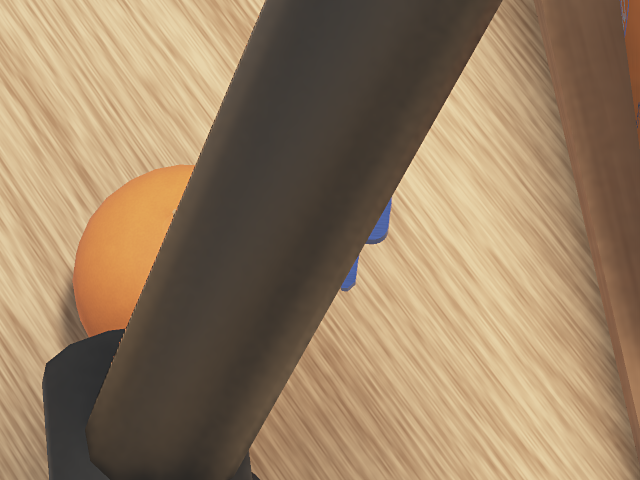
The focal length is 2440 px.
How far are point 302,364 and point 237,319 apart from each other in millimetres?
249

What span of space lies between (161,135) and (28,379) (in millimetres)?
105

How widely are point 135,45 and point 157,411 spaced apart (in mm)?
289

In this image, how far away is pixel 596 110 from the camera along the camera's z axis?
85.6 cm

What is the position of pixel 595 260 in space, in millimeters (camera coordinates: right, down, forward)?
(95, 7, 840)

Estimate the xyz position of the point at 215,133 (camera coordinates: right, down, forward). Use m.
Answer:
(-0.024, -0.024, 0.552)

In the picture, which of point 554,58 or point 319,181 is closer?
point 319,181

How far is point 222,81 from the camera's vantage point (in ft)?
2.913

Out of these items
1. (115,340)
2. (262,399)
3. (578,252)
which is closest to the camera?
(262,399)

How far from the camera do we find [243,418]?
63.4 cm

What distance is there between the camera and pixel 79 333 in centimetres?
84.1

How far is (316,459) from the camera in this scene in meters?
0.815

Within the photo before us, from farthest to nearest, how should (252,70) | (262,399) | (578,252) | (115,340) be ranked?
(578,252)
(115,340)
(262,399)
(252,70)

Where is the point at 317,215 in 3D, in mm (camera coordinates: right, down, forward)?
(-1, -5, 543)

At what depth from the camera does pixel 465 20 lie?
0.484 metres

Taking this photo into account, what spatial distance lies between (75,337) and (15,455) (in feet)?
0.156

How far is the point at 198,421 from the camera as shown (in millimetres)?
630

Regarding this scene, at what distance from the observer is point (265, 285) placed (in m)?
0.570

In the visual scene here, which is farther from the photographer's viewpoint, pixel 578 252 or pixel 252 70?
pixel 578 252

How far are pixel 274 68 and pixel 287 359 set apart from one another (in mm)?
117

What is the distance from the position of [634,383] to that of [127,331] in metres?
0.230

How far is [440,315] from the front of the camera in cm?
83.9
